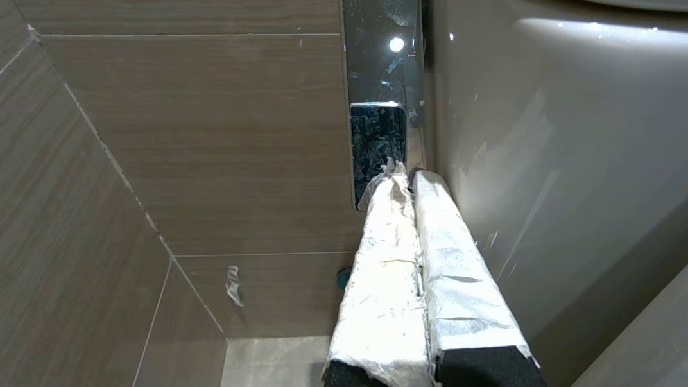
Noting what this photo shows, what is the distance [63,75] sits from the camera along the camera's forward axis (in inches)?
14.42

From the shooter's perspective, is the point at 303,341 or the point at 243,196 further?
the point at 303,341

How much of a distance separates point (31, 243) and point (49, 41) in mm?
160

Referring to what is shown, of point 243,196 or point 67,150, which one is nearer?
point 67,150

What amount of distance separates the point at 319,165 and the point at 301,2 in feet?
0.57

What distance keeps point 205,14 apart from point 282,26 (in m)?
0.06

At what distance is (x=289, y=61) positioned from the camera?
36.4cm

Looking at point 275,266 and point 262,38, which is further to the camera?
point 275,266

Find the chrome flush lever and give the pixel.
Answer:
[383, 45]

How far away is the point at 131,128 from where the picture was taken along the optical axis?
41.3cm

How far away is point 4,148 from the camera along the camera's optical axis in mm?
304

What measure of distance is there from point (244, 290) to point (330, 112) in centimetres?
36.6

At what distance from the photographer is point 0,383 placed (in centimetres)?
28.6

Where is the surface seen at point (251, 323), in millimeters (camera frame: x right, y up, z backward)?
(-164, -233, -739)

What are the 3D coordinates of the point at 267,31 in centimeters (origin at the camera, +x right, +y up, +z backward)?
(-6.2, 13.1, -34.4)

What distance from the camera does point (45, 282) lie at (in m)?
0.34

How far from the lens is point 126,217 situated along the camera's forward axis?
46.6 cm

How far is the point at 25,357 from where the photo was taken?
310 mm
